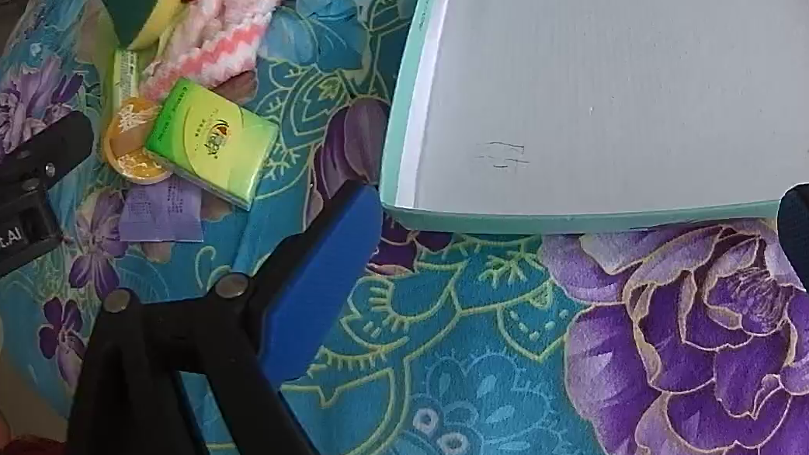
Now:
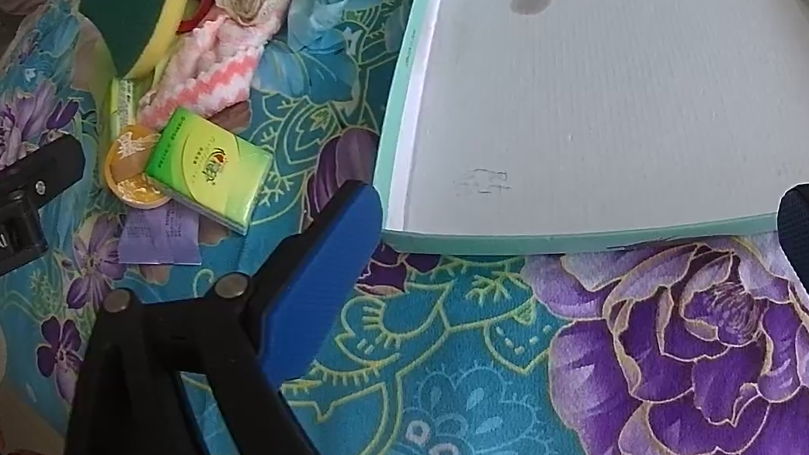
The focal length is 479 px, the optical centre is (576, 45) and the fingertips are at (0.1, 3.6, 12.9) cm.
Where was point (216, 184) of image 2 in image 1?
[218, 157]
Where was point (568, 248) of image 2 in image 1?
[588, 228]
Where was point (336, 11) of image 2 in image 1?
out of view
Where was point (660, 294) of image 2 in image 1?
[683, 279]
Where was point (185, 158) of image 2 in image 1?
[187, 131]
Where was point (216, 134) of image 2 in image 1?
[219, 106]
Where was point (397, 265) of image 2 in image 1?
[406, 243]
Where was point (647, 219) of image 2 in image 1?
[670, 199]
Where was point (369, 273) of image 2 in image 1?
[377, 252]
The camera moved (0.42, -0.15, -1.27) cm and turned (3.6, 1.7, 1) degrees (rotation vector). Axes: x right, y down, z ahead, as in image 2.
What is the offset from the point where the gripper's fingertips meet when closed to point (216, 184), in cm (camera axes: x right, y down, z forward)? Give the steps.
Same point in image 1: (218, 157)
Lens distortion: too large to triangulate
Estimated depth ≈ 18.0 cm
Right of the camera ≈ -17.8 cm
Down from the camera ≈ 6.9 cm
From the fingertips = (right, down, depth) − fingertips = (-17.8, 6.9, 18.0) − (0.1, 3.6, 12.9) = (-17.9, 3.3, 5.1) cm
Between the fingers? no
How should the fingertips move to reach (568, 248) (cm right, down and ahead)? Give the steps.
Same point in image 1: (588, 228)
Lens distortion: too large to triangulate
Estimated depth ≈ 18.7 cm
Right of the camera ≈ -0.3 cm
Down from the camera ≈ 8.5 cm
From the fingertips = (right, down, depth) − fingertips = (-0.3, 8.5, 18.7) − (0.1, 3.6, 12.9) = (-0.4, 4.9, 5.8) cm
Between the fingers? no
